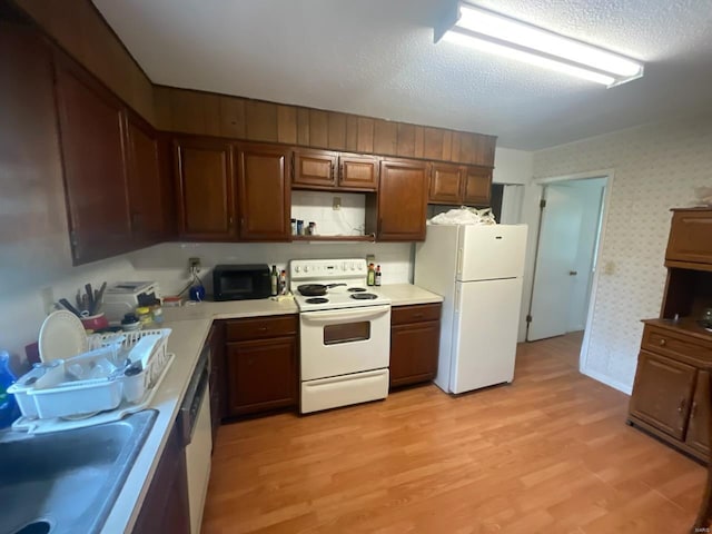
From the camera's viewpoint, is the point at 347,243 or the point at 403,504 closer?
the point at 403,504

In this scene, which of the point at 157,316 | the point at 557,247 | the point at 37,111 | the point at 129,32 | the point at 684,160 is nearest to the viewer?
the point at 37,111

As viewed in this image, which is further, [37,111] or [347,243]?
[347,243]

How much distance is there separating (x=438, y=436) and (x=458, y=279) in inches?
48.5

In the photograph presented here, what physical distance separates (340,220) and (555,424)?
8.16ft

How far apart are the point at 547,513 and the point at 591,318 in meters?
2.17

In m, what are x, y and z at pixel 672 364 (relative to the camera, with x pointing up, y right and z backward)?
(-0.68, 2.22, -2.10)

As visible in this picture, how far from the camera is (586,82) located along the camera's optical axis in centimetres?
187

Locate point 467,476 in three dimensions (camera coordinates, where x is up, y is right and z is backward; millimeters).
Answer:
(-1313, 700, -1879)

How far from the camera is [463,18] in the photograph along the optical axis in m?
1.28

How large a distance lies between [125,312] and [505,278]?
9.43 ft

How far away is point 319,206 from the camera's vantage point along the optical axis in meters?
2.84

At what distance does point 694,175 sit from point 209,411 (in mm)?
3902

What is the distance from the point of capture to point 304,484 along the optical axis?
70.8 inches

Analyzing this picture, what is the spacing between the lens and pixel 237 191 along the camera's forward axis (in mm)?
2320

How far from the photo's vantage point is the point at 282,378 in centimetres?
234

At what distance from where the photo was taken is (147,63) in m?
1.79

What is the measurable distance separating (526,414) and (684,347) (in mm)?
1155

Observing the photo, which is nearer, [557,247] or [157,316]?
[157,316]

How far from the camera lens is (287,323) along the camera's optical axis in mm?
2283

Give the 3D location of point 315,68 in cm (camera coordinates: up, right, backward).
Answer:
(118, -24, -178)

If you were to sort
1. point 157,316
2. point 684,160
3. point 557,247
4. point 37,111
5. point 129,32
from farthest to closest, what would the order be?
point 557,247 → point 684,160 → point 157,316 → point 129,32 → point 37,111

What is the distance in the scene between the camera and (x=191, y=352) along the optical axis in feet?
5.01
